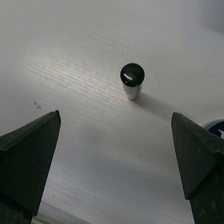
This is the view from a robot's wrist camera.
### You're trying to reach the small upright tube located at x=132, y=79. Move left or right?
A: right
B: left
A: right

